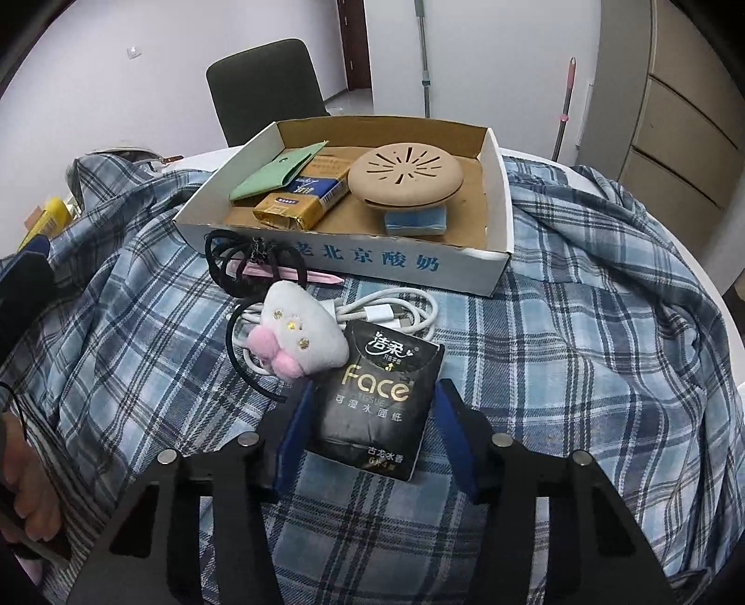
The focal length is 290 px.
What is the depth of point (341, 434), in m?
0.11
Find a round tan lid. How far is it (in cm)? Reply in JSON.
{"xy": [399, 175], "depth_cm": 18.1}
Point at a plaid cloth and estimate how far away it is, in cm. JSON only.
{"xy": [599, 345], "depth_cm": 14.2}
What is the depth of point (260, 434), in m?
0.08
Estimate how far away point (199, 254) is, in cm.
21.9
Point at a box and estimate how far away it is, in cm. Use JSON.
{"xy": [466, 259], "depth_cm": 14.4}
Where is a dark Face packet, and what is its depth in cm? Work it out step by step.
Position in the image: (373, 402)
Endpoints: (320, 382), (427, 414)
Span in pixels = √((427 − 320)² + (414 − 382)²) = 112 px
Actual span ≈ 4.7 cm
Distance = focal length × actual span ÷ span in pixels = 290 × 4.7 ÷ 112 = 12.2 cm
